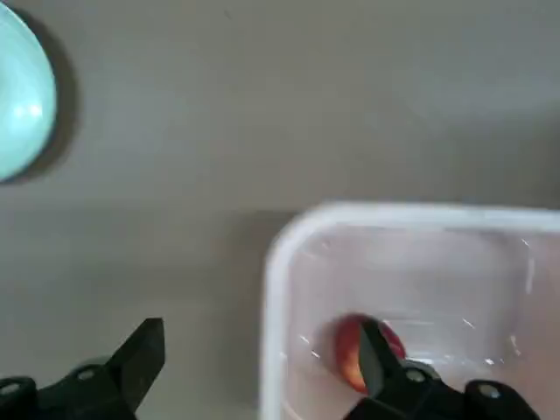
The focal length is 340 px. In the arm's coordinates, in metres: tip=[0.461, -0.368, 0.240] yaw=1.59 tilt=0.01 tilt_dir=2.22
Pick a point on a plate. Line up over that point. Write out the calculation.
Plate: pixel (28, 87)
Spot straight below the gripper: (271, 267)
Gap right in the picture: about -0.271 m
Gap up in the picture: about 0.166 m
Picture right, in the arm's axes = (cos(yaw), sin(yaw)) = (cos(1.59), sin(1.59)) = (-0.019, 1.000)
Picture up, in the arm's axes = (-sin(yaw), cos(yaw)) = (-1.000, -0.019)
Move = gap right * picture right + gap up * picture up = -0.271 * (-0.019, 1.000) + 0.166 * (-1.000, -0.019) = (-0.161, -0.274) m
Goal = tip + move = (0.461, -0.368) + (-0.161, -0.274) = (0.300, -0.642) m
Distance to move = sqrt((-0.161)^2 + (-0.274)^2) = 0.318 m
Lined up to begin with (within 0.02 m)? 0.318 >= 0.02, so no
